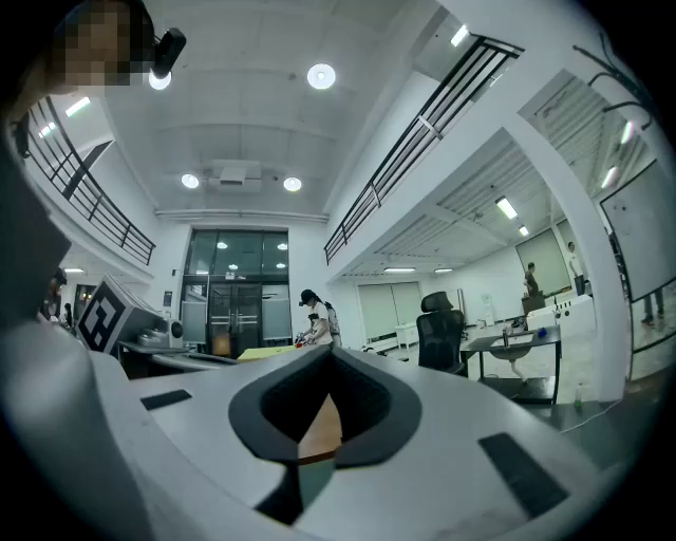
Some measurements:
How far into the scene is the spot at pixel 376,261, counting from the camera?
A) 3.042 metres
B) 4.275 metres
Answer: B
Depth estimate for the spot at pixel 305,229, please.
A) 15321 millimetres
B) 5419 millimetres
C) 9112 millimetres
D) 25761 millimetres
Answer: B
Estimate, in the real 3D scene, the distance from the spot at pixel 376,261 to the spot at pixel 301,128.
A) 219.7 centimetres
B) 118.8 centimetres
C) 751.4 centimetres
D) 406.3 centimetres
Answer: D
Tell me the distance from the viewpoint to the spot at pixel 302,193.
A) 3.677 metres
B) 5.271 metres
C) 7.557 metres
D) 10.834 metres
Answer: B
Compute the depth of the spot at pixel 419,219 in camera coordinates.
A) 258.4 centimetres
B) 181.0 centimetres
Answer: A
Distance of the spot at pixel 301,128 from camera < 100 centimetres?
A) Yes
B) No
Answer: B
